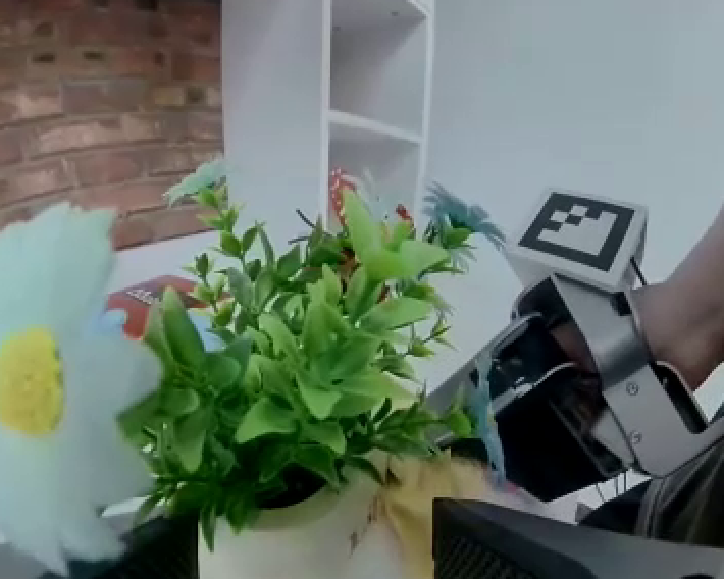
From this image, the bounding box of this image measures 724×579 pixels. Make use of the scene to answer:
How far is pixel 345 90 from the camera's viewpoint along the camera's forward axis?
63.7 cm

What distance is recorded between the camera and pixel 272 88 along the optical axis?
407 millimetres

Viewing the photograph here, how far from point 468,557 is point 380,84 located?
0.72 metres

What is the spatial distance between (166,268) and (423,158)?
506 millimetres

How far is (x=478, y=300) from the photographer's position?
50.9 centimetres

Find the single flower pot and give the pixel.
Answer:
(284,553)

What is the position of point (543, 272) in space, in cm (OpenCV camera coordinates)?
(9.4, -1.2, 15.4)

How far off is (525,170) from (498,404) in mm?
560

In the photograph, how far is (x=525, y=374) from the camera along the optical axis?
14.3cm

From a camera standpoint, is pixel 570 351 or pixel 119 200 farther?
pixel 119 200

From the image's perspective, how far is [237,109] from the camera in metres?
0.46

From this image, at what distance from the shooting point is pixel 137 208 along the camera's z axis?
0.47m

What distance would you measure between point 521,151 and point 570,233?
497 millimetres

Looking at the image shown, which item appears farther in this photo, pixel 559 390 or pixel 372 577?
pixel 559 390

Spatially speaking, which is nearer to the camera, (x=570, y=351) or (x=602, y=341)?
(x=602, y=341)

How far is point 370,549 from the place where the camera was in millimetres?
128

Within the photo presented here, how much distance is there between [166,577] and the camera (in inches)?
1.69

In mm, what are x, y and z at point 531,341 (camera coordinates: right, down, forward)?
(89, 24, 152)
